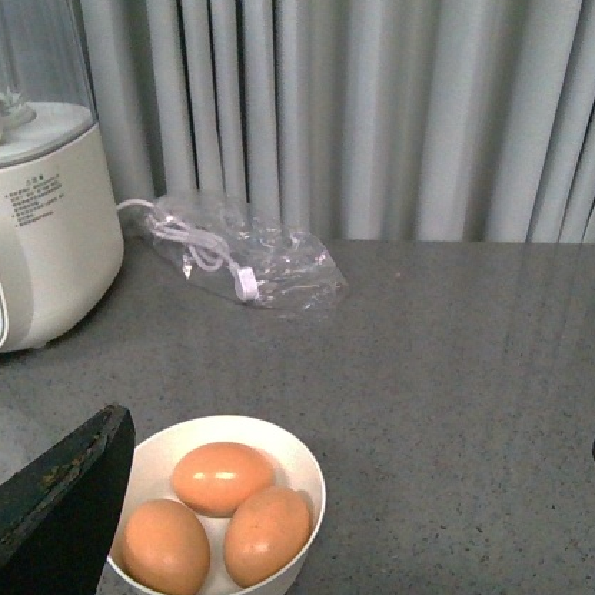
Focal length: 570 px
1. Could you estimate how far the egg @ [166, 542] is from the fingertips of the gripper (cm)? Roughly is fine. Leave out the unit.
22
